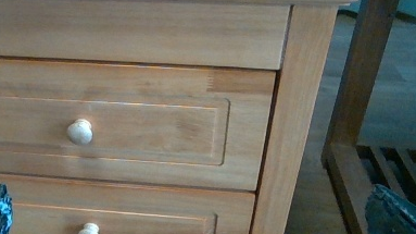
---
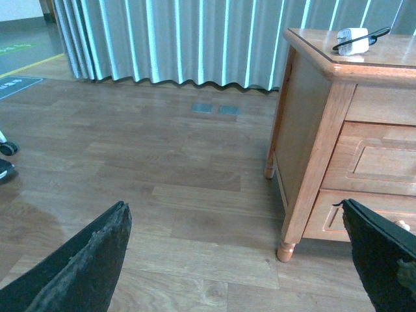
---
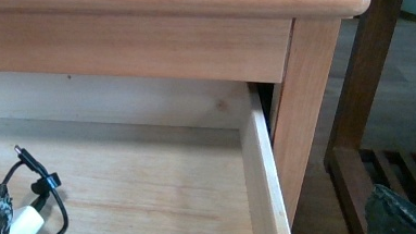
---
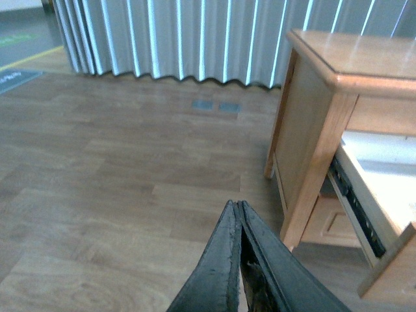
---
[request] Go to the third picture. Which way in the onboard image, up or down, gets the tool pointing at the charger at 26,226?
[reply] down
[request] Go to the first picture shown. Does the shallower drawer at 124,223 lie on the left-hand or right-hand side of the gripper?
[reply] left
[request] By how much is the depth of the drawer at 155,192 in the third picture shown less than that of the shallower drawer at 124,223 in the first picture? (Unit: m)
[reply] 0.101 m
